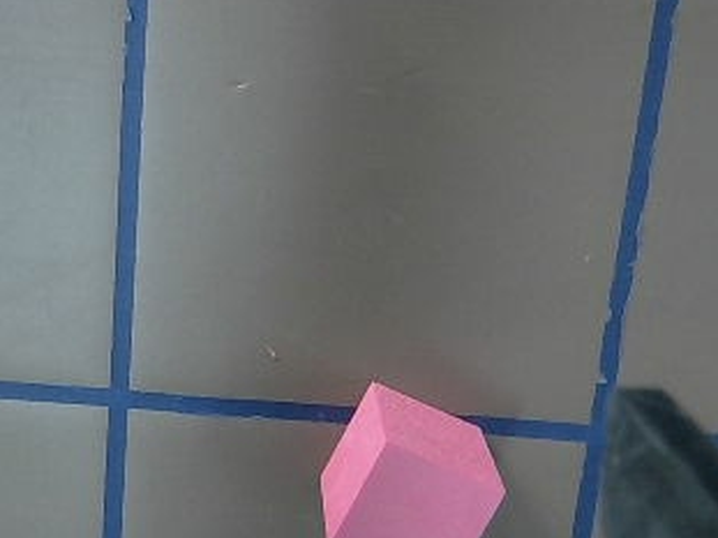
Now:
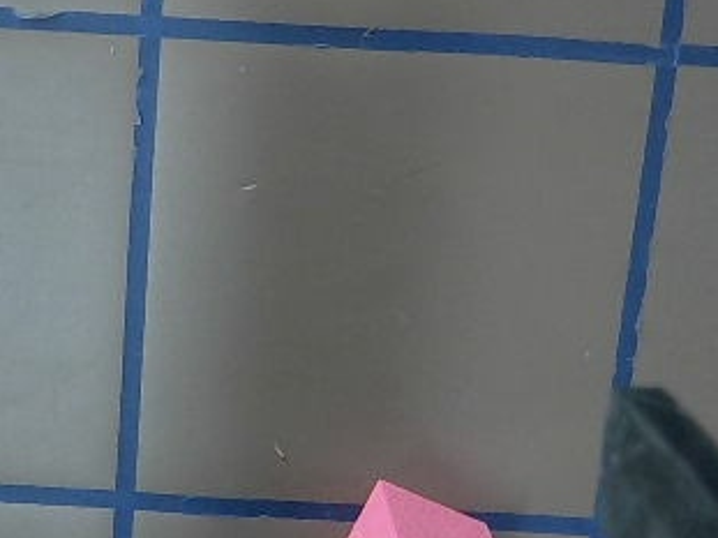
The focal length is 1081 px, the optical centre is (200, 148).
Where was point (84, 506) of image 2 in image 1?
[78, 404]
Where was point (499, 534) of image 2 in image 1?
[493, 438]
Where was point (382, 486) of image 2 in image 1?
[375, 388]
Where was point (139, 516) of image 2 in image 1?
[133, 414]
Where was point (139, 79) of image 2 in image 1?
out of view
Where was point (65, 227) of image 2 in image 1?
[57, 125]
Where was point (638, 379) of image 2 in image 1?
[638, 285]
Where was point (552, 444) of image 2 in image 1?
[549, 349]
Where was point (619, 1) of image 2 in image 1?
out of view
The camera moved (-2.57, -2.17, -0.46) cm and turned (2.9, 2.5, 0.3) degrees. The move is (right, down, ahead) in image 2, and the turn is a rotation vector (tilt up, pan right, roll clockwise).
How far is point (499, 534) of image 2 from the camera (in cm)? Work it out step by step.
Same point in image 1: (493, 438)
Lens distortion: small
Without the rotation = (493, 438) rotated by (-2.9, -2.5, -0.3) degrees = (449, 493)
Parallax in x = 449 − 499 = -50 px
Pixels from centre = 449 − 200 = 249 px
Depth = (focal length × move right − pixels from centre × move ahead) / parallax = (1081 × (-2.57) − 249 × (-0.46)) / (-50) = (-2778.17 − (-114.54)) / (-50) = -2663.63 / (-50) = 53.3 cm
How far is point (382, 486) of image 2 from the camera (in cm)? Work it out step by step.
Same point in image 1: (375, 388)
Lens distortion: small
Without the rotation = (375, 388) rotated by (-2.9, -2.5, -0.3) degrees = (330, 444)
Parallax in x = 330 − 382 = -52 px
Pixels from centre = 330 − 200 = 130 px
Depth = (focal length × move right − pixels from centre × move ahead) / parallax = (1081 × (-2.57) − 130 × (-0.46)) / (-52) = (-2778.17 − (-59.8)) / (-52) = -2718.37 / (-52) = 52.3 cm
